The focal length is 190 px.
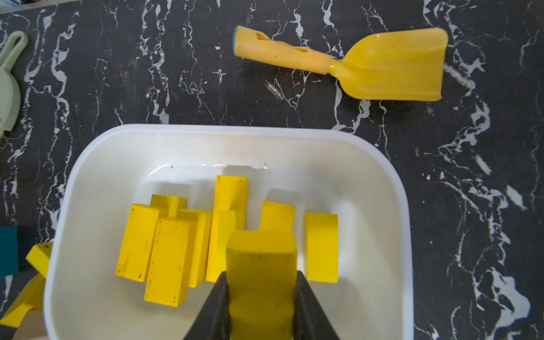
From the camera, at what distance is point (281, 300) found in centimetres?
7.8

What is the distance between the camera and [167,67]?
230 millimetres

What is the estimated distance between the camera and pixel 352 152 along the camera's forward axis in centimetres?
13.7

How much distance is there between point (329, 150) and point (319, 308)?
0.338ft

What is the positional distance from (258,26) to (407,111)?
187 millimetres

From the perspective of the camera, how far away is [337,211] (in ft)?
0.596

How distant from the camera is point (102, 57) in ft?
0.794

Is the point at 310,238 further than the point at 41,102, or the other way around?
the point at 41,102

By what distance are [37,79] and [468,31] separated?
0.510 meters

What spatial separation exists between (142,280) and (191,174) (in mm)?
97

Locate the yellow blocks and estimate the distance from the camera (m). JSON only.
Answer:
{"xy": [168, 258], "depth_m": 0.152}

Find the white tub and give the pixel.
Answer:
[235, 130]

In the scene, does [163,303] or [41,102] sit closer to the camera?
[163,303]

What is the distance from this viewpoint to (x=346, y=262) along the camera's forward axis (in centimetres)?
17.4

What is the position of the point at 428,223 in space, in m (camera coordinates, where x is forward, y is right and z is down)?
(0.175, 0.152, 0.044)

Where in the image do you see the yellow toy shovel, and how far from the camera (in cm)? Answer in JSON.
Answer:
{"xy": [382, 64], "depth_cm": 19.0}

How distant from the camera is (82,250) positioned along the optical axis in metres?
0.153

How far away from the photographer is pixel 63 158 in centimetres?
22.6

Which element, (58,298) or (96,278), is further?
(96,278)

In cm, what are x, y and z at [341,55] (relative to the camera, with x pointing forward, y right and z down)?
(20.8, 8.5, -11.9)
